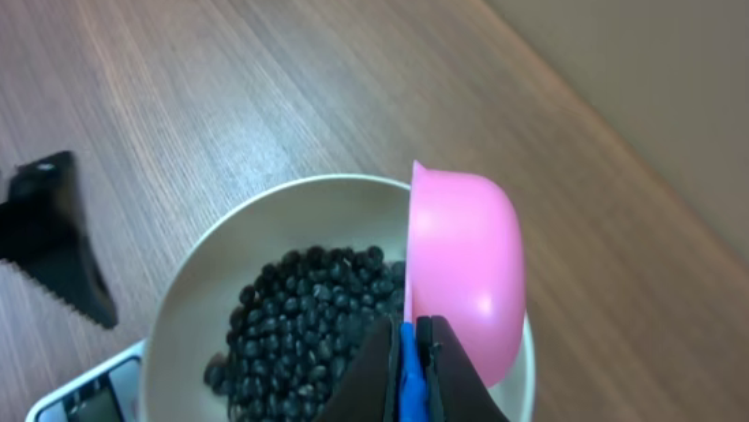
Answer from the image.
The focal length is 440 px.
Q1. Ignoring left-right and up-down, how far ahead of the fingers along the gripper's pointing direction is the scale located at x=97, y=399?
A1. 4 inches

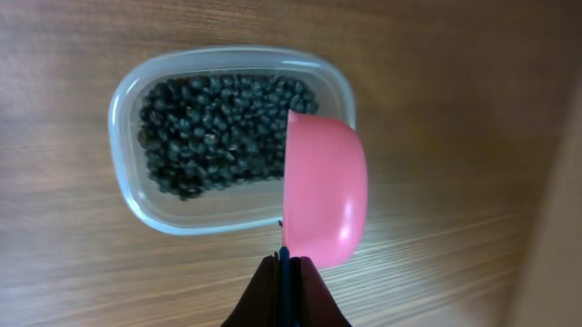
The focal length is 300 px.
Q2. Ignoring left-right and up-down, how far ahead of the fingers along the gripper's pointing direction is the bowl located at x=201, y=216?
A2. 4 inches

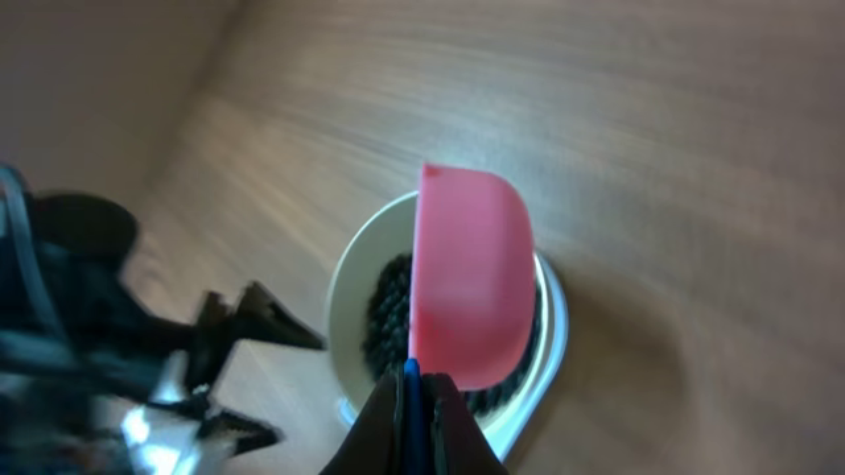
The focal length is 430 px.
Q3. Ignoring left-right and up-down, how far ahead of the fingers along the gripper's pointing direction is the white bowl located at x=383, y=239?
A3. 9 inches

